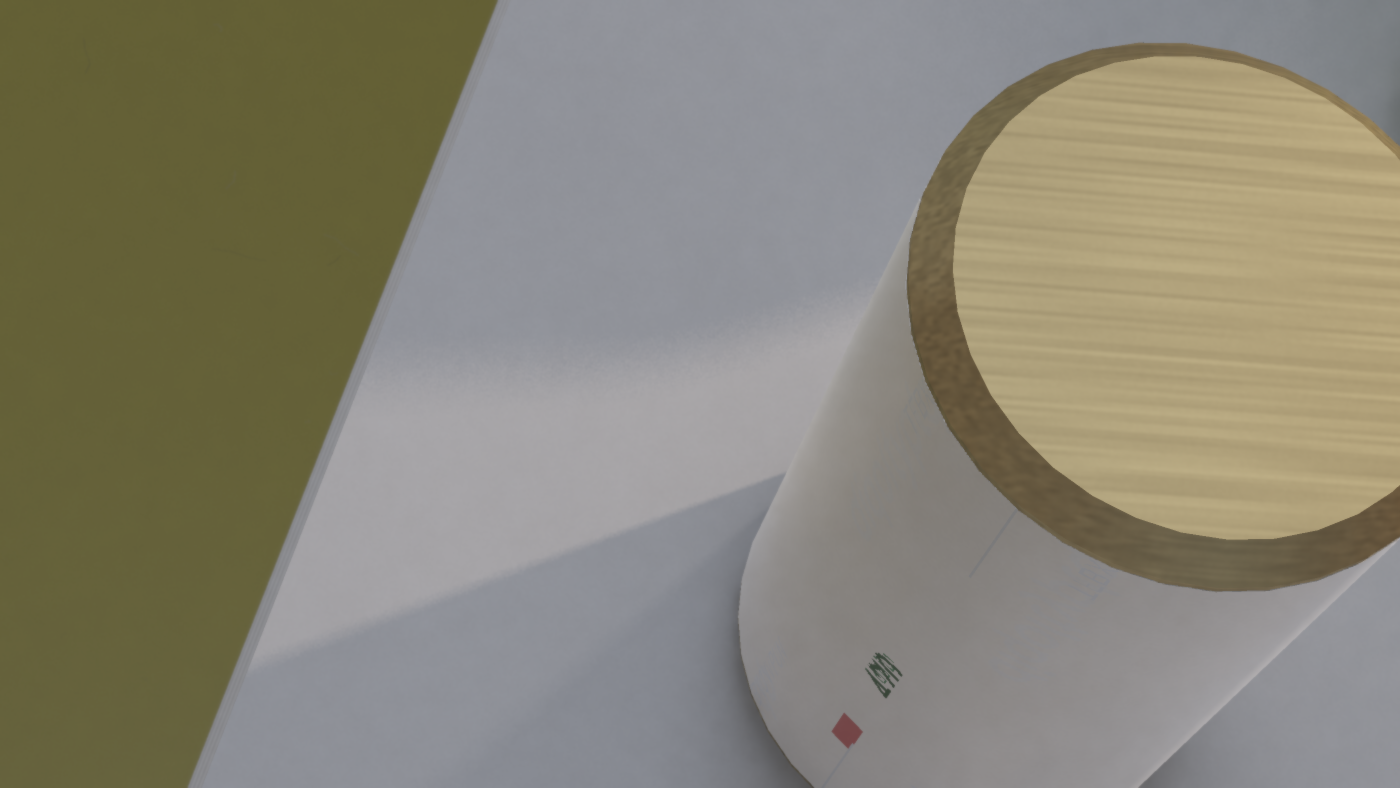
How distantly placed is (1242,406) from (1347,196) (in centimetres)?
3.0

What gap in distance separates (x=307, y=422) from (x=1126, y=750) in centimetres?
82.7

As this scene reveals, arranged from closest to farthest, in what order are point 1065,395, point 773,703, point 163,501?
point 1065,395 < point 773,703 < point 163,501

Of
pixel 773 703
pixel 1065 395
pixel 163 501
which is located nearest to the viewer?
pixel 1065 395

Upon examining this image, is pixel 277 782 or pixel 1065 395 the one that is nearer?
pixel 1065 395

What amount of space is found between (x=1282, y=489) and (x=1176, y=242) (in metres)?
0.030

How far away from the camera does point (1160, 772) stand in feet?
1.424

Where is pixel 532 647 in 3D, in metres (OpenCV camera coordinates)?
(-0.024, 0.036, 0.427)

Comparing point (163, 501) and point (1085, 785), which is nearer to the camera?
point (1085, 785)

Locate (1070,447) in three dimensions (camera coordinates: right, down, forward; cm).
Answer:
(3.9, 0.6, 31.6)

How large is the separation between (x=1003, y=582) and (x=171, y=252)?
2.950 feet

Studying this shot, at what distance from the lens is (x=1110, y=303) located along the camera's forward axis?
32.4 centimetres

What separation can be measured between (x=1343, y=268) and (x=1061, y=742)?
7.4 centimetres

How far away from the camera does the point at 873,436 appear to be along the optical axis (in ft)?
1.130

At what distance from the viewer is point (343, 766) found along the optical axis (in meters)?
0.416

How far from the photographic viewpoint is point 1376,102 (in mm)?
485

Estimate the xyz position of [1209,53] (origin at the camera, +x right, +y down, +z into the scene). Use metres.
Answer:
(0.058, -0.039, 0.340)

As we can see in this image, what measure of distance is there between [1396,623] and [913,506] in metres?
0.138

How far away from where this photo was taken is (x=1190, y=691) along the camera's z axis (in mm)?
354

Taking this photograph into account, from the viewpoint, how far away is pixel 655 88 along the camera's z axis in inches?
18.33

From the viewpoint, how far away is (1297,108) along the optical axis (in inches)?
13.27

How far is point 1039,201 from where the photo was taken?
1.074 ft
